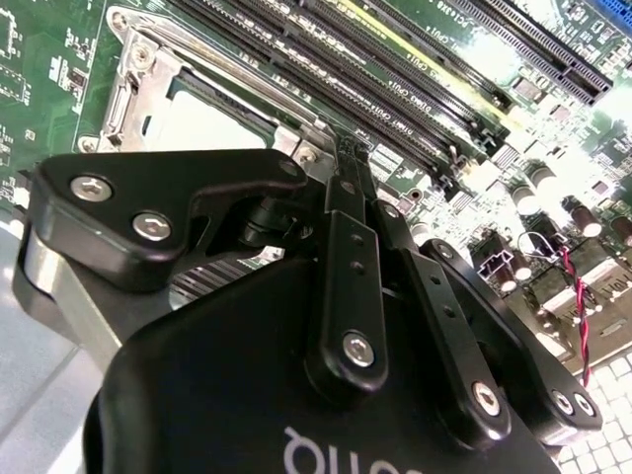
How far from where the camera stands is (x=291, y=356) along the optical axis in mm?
70

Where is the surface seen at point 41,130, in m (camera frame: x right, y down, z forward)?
(-0.120, -0.046, 0.171)

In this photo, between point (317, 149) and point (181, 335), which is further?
point (317, 149)

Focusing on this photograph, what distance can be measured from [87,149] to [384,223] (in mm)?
137

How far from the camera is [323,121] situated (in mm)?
148

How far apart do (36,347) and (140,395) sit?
0.15m

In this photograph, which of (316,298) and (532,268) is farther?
(532,268)

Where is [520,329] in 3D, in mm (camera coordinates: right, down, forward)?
(56, 25, 105)

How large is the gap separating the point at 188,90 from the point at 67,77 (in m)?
0.05

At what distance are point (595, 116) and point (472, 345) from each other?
10.3 centimetres

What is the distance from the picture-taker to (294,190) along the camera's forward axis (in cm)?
11.3

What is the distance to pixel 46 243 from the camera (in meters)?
0.07

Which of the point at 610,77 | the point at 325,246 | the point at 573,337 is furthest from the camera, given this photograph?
the point at 573,337

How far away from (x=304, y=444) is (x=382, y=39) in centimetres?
12.2

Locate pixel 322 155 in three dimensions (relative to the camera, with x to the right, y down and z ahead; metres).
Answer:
(0.003, -0.031, 0.153)

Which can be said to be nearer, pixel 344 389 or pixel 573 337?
pixel 344 389

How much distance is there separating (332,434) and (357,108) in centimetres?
11.3

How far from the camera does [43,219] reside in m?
0.07

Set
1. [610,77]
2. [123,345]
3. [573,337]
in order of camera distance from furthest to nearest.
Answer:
[573,337] → [610,77] → [123,345]

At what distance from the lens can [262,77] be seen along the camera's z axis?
5.61 inches

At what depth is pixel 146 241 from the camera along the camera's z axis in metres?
0.07

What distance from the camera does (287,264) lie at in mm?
90

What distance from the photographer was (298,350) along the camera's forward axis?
7.2 cm
